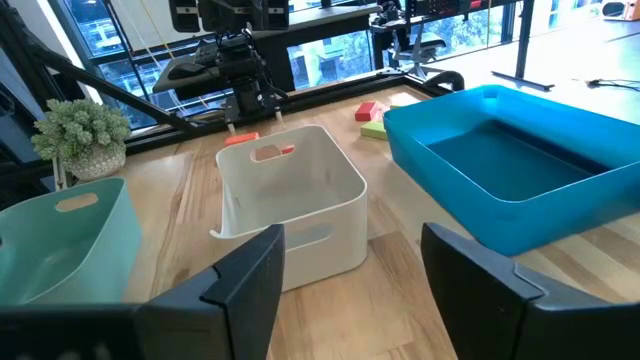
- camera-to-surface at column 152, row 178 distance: 0.569 m
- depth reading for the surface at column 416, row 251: 0.319 m
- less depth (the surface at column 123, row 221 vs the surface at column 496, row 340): the surface at column 496, row 340
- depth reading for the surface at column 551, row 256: 0.287 m
